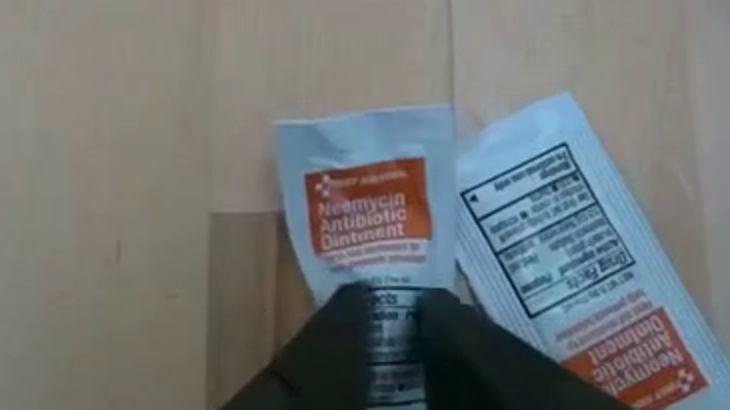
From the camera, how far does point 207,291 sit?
103 mm

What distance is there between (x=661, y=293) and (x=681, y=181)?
19mm

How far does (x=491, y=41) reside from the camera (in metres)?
0.111

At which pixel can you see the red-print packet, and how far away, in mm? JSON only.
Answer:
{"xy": [383, 291], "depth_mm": 105}

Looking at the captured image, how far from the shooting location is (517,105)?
0.110m

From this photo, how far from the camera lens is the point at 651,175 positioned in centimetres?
11.1

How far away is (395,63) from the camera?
0.109 metres

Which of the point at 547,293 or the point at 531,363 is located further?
the point at 547,293

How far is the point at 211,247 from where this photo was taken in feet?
0.340

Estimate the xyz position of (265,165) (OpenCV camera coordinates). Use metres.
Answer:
(-0.016, -0.007, 0.106)

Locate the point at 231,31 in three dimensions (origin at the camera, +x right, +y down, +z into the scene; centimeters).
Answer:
(-2.2, -2.9, 10.7)

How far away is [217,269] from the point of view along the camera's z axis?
0.103 metres

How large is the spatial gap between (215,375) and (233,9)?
0.060m

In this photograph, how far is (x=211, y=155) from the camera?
10.5cm

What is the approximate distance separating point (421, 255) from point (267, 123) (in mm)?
33

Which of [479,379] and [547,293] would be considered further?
[547,293]

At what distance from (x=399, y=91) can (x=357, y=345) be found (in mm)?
45
